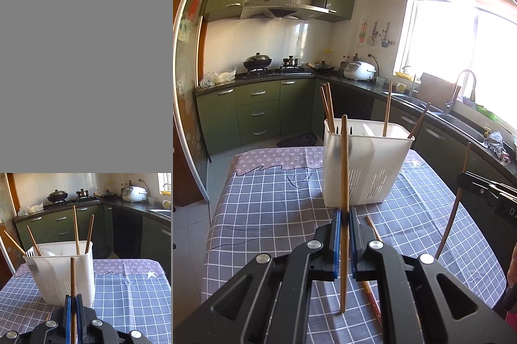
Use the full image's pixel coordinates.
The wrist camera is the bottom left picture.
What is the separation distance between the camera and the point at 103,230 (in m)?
1.939

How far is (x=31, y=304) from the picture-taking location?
12.97 inches

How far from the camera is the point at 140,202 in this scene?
1398mm

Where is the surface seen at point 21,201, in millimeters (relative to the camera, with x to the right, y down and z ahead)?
(-1089, -1045, 1843)

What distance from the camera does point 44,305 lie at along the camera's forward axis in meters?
0.325

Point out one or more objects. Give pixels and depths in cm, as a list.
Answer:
- holder [60,277]: 25.5 cm
- checked tablecloth [133,297]: 31.6 cm

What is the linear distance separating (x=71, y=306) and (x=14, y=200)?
7.071 feet

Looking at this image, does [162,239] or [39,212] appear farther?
[39,212]

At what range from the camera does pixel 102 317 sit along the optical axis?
27.7 centimetres

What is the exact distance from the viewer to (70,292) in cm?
27.6

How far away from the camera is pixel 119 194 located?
1882mm

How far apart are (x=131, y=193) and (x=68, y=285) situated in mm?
1524

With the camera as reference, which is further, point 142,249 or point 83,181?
point 83,181

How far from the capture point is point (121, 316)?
10.55 inches

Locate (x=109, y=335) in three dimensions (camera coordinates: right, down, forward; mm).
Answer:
(16, 46, 66)

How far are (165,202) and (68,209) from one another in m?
1.240

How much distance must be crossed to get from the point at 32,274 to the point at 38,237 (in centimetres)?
160.2

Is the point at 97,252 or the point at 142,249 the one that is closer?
the point at 142,249
